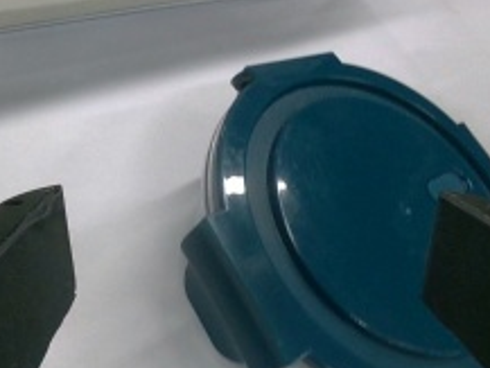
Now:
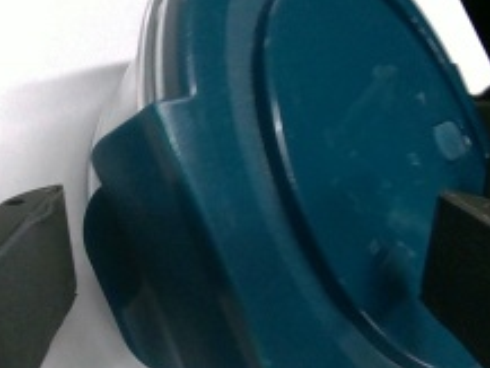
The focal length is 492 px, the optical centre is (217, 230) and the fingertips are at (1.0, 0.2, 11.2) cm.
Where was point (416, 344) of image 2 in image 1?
[410, 337]
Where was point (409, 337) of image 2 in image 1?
[401, 332]
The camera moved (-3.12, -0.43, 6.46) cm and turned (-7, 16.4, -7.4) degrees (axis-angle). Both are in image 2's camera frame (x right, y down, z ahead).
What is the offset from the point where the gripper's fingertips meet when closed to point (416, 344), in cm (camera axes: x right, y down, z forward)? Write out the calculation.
Same point in image 1: (410, 337)
Lens distortion: small
With the camera's turn undone = (410, 337) rotated by (7, -16.4, 7.4) degrees = (248, 284)
Shift in x = 248 - 416 = -168 px
Pixels from centre = 248 - 217 = 31 px
Depth = (focal length × move right - pixels from centre × move ahead) / shift = (492 × (-3.12) - 31 × 6.46) / (-168) = (-1535.04 - 200.26) / (-168) = -1735.3 / (-168) = 10.3 cm
Right of the camera = (x - centre x) × depth / focal length = (416 - 217) × 10.3 / 492 = 4.2 cm
Down from the camera = (y - centre y) × depth / focal length = (344 - 230) × 10.3 / 492 = 2.4 cm
Offset = (right, down, depth) - fingertips = (4.2, 2.4, 10.3) - (1.0, 0.2, 11.2) = (3.2, 2.2, -0.9) cm
Between the fingers? no
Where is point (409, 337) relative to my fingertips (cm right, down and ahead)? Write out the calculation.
Same point in image 1: (401, 332)
Lens distortion: small
With the camera's turn undone = (401, 332) rotated by (7, -16.4, 7.4) degrees = (241, 279)
Shift in x = 241 - 409 = -168 px
Pixels from centre = 241 - 217 = 24 px
Depth = (focal length × move right - pixels from centre × move ahead) / shift = (492 × (-3.12) - 24 × 6.46) / (-168) = (-1535.04 - 155.04) / (-168) = -1690.08 / (-168) = 10.1 cm
Right of the camera = (x - centre x) × depth / focal length = (409 - 217) × 10.1 / 492 = 3.9 cm
Down from the camera = (y - centre y) × depth / focal length = (337 - 230) × 10.1 / 492 = 2.2 cm
Offset = (right, down, depth) - fingertips = (3.9, 2.2, 10.1) - (1.0, 0.2, 11.2) = (2.9, 2.0, -1.1) cm
Between the fingers? maybe
